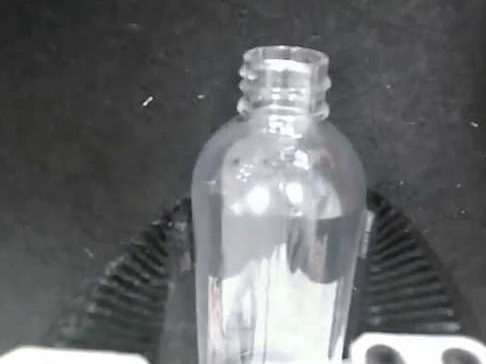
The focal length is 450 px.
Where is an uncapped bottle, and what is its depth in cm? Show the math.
Pixel: (279, 207)
Edge pixels: (192, 222), (371, 219)
Span in the image = √((371 - 192)² + (222 - 219)²) = 179 px
True span ≈ 4.6 cm
Depth = focal length · true span / span in the image = 450 · 4.6 / 179 = 11.6 cm
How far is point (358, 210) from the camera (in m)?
0.12
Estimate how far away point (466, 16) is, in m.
0.11
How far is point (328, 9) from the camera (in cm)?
11.2
